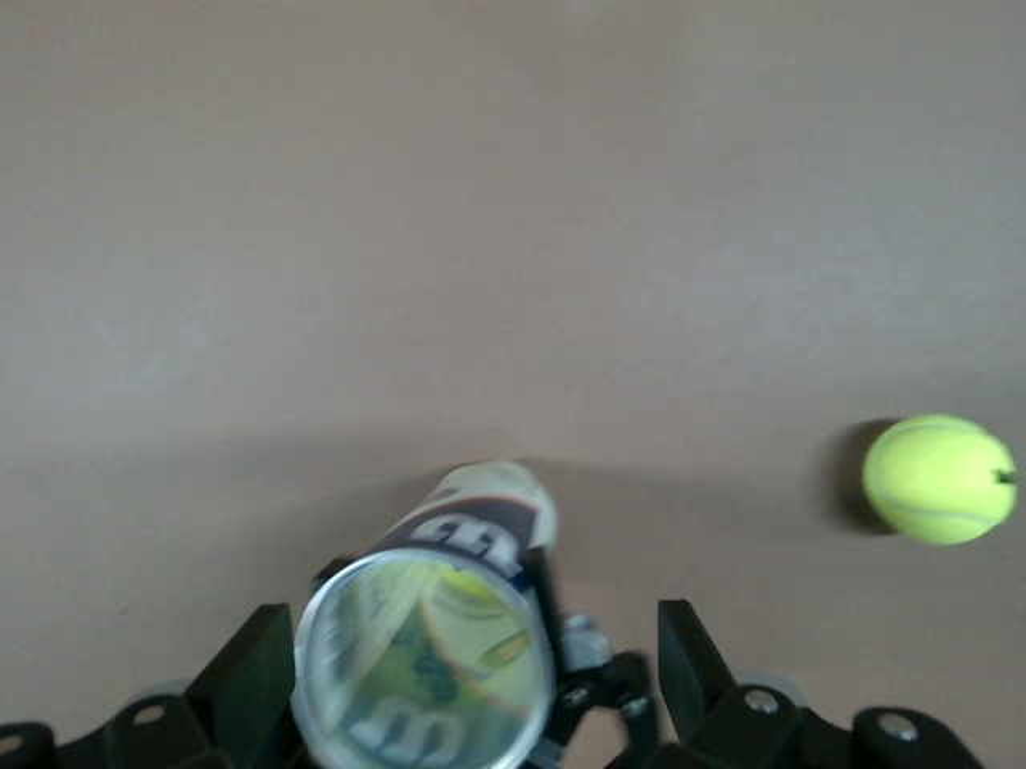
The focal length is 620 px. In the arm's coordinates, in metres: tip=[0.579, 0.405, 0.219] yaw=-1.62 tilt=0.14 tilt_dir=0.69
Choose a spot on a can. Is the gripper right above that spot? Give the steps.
Can: at (425, 668)
Spot straight below the gripper: (484, 592)
Error right in the picture ≈ -0.022 m
Error up in the picture ≈ -0.034 m
Picture right, in the arm's axes = (cos(yaw), sin(yaw)) = (cos(-1.62), sin(-1.62)) = (-0.049, -0.999)
Picture up, in the arm's axes = (-sin(yaw), cos(yaw)) = (0.999, -0.049)
Move = error right × picture right + error up × picture up = -0.022 × (-0.049, -0.999) + (-0.034) × (0.999, -0.049) = (-0.033, 0.024) m
Goal = tip + move = (0.579, 0.405) + (-0.033, 0.024) = (0.546, 0.429) m
Length of the move = √((-0.033)² + 0.024²) = 0.041 m
Lined up (within 0.02 m)? 0.041 ≥ 0.02, so no
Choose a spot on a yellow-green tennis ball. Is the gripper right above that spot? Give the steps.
Yellow-green tennis ball: at (938, 476)
Spot straight below the gripper: (484, 592)
Error right in the picture ≈ 0.212 m
Error up in the picture ≈ 0.008 m
Picture right, in the arm's axes = (cos(yaw), sin(yaw)) = (cos(-1.62), sin(-1.62)) = (-0.049, -0.999)
Picture up, in the arm's axes = (-sin(yaw), cos(yaw)) = (0.999, -0.049)
Move = error right × picture right + error up × picture up = 0.212 × (-0.049, -0.999) + 0.008 × (0.999, -0.049) = (-0.002, -0.212) m
Goal = tip + move = (0.579, 0.405) + (-0.002, -0.212) = (0.577, 0.193) m
Length of the move = √((-0.002)² + (-0.212)²) = 0.212 m
Lined up (within 0.02 m)? 0.212 ≥ 0.02, so no
